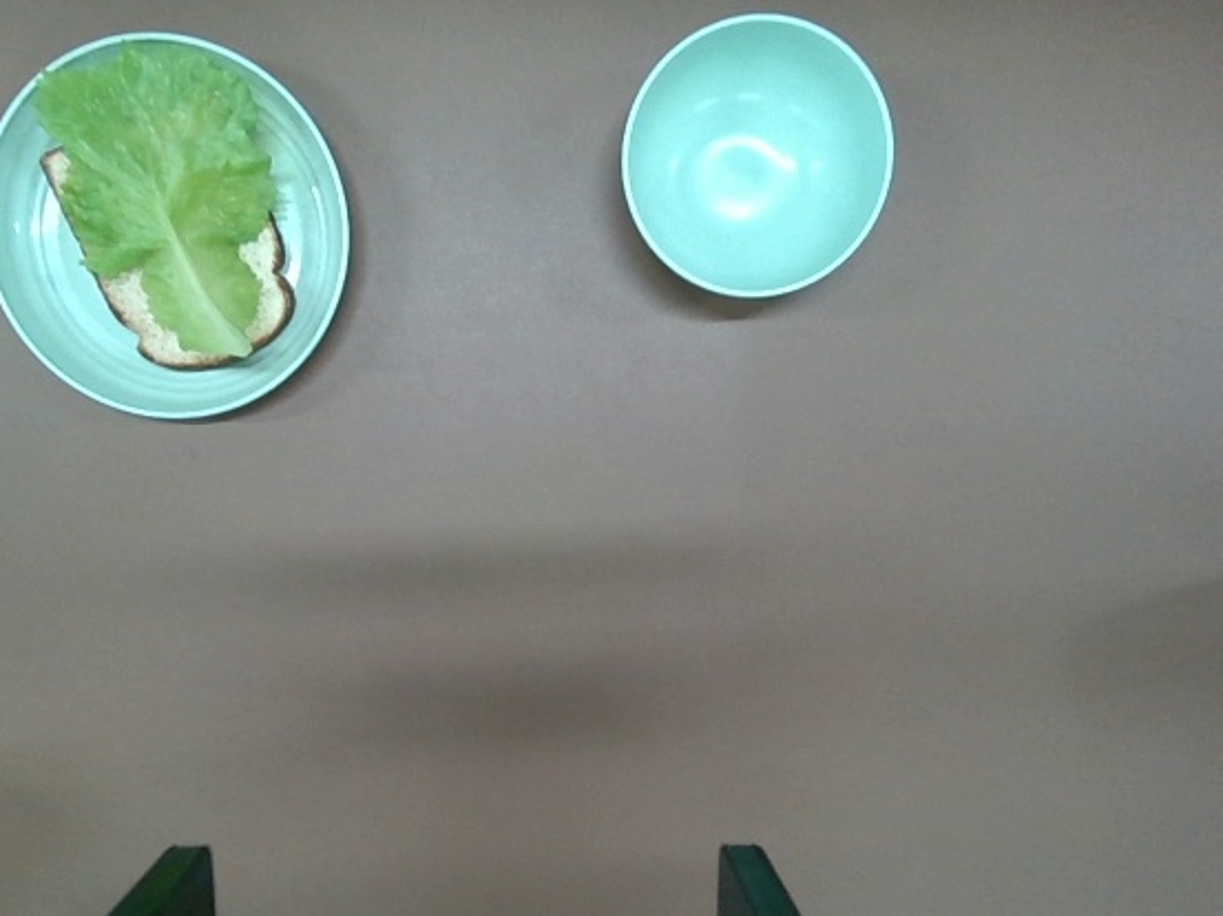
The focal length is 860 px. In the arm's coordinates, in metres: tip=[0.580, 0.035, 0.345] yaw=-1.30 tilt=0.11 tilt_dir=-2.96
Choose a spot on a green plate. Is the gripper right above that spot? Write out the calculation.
Green plate: at (51, 297)
Spot straight below the gripper: (510, 531)
Offset right in the image ~ -0.254 m
Offset up in the image ~ 0.139 m
Image right, in the arm's axes = (cos(yaw), sin(yaw)) = (cos(-1.30), sin(-1.30)) = (0.267, -0.964)
Image up, in the arm's axes = (-sin(yaw), cos(yaw)) = (0.964, 0.267)
Move = offset right * image right + offset up * image up = -0.254 * (0.267, -0.964) + 0.139 * (0.964, 0.267) = (0.066, 0.282) m
New position = tip + move = (0.580, 0.035) + (0.066, 0.282) = (0.646, 0.317) m
Length of the move = sqrt(0.066**2 + 0.282**2) = 0.290 m
Lined up (within 0.02 m)? 0.290 >= 0.02, so no
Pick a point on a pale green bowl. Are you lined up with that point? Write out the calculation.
Pale green bowl: at (759, 133)
Spot straight below the gripper: (510, 531)
Offset right in the image ~ 0.138 m
Offset up in the image ~ 0.217 m
Image right, in the arm's axes = (cos(yaw), sin(yaw)) = (cos(-1.30), sin(-1.30)) = (0.267, -0.964)
Image up, in the arm's axes = (-sin(yaw), cos(yaw)) = (0.964, 0.267)
Move = offset right * image right + offset up * image up = 0.138 * (0.267, -0.964) + 0.217 * (0.964, 0.267) = (0.246, -0.075) m
New position = tip + move = (0.580, 0.035) + (0.246, -0.075) = (0.826, -0.040) m
Length of the move = sqrt(0.246**2 + (-0.075)**2) = 0.257 m
Lined up (within 0.02 m)? 0.257 >= 0.02, so no
